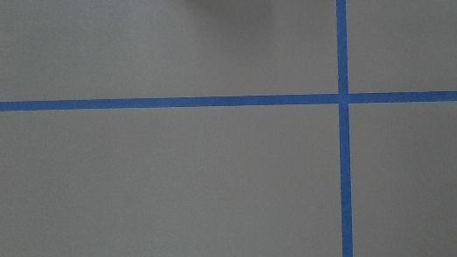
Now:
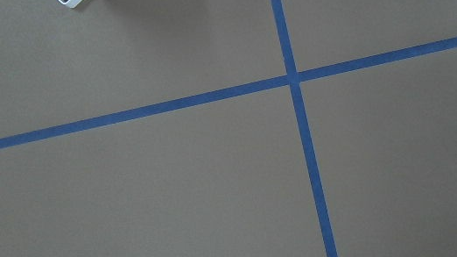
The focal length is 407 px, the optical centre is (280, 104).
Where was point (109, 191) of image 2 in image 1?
[149, 170]
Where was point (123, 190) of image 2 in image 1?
[161, 172]
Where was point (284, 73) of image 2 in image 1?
[336, 91]
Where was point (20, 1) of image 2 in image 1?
out of view
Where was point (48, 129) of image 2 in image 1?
[104, 100]
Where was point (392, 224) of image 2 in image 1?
out of view
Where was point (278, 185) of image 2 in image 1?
[309, 199]
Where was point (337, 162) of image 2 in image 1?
[371, 189]
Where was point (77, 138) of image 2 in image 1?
[129, 114]
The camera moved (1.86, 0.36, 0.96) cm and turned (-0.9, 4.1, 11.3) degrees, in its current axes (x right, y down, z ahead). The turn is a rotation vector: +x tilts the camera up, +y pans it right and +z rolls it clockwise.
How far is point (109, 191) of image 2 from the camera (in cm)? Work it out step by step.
Match in image 1: (149, 170)
Lens distortion: small
Corrected for the turn = (149, 170) rotated by (0.9, -4.1, -11.3) degrees = (132, 193)
Shift in x = 132 - 109 = 23 px
Pixels from centre = 132 - 280 = -148 px
Depth = (focal length * move right - pixels from centre * move ahead) / shift = (407 * 1.86 - (-148) * 0.96) / 23 = (757.02 - (-142.08)) / 23 = 899.1 / 23 = 39.1 cm
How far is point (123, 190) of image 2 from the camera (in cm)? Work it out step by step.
Match in image 1: (161, 172)
Lens distortion: small
Corrected for the turn = (161, 172) rotated by (0.9, -4.1, -11.3) degrees = (145, 192)
Shift in x = 145 - 123 = 22 px
Pixels from centre = 145 - 280 = -135 px
Depth = (focal length * move right - pixels from centre * move ahead) / shift = (407 * 1.86 - (-135) * 0.96) / 22 = (757.02 - (-129.6)) / 22 = 886.62 / 22 = 40.3 cm
